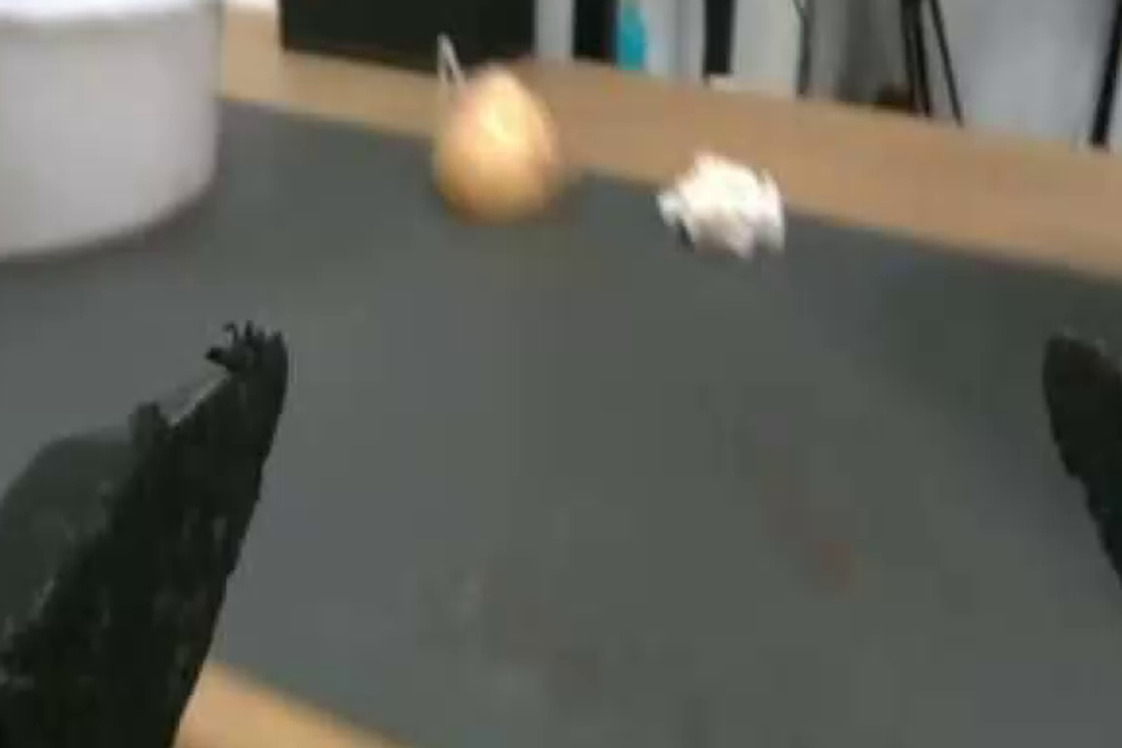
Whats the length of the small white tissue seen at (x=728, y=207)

6.9 cm

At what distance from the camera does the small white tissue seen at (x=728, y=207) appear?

52.7 cm

